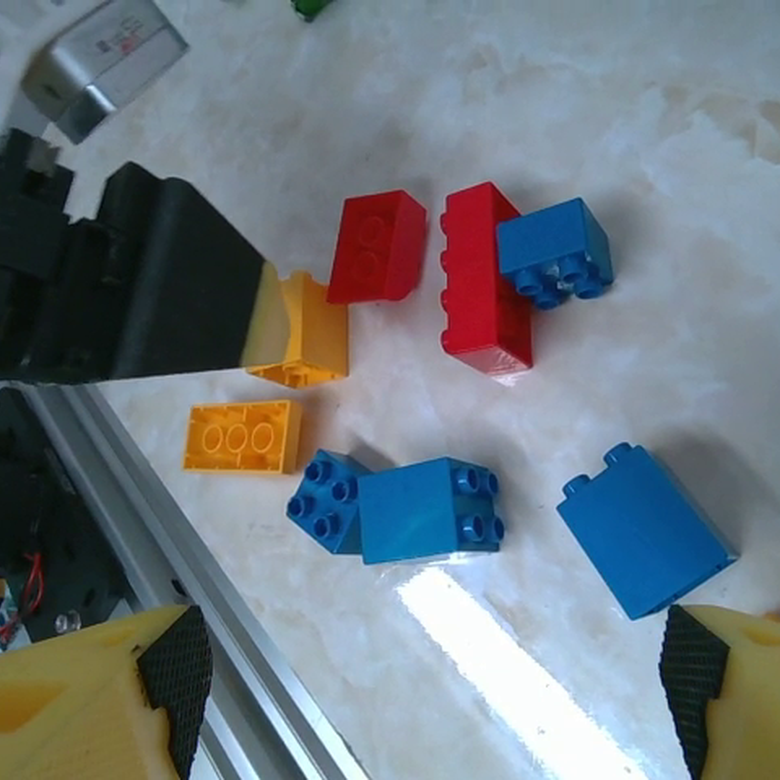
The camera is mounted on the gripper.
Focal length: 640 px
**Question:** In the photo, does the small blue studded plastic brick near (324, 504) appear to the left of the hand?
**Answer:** yes

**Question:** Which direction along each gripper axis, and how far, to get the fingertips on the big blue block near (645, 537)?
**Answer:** right 5.9 cm / down 4.0 cm / forward 7.4 cm

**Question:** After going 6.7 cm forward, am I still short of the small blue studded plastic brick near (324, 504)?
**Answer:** yes

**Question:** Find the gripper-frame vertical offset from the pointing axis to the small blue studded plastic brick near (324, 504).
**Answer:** down 7.7 cm

